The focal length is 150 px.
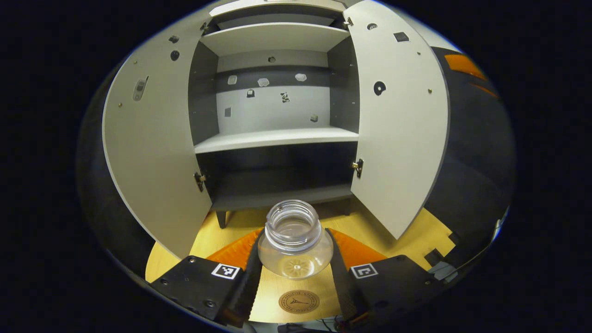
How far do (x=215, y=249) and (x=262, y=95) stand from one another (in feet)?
2.152

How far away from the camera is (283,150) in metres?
0.595

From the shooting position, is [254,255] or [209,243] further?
[209,243]

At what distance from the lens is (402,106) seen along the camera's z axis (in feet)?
0.640

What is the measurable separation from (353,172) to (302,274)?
1.194ft

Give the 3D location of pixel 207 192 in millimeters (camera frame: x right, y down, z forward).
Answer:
(-248, 72, 359)

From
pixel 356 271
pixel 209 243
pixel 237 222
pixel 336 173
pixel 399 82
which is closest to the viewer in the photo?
pixel 356 271

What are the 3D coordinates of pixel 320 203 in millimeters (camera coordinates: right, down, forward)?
(89, 140, 517)

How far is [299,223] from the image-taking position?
0.357ft

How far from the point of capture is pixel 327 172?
0.524 meters

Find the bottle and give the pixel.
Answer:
[296, 241]

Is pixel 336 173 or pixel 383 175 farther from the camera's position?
pixel 336 173

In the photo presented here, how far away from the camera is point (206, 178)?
352mm

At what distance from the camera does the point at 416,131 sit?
7.07 inches

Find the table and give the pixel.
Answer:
(416, 231)

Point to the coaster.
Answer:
(299, 301)

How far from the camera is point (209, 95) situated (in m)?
0.422

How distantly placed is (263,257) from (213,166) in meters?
0.435

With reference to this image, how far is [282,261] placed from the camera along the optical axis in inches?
3.78

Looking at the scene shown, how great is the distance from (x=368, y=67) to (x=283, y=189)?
17.92 inches
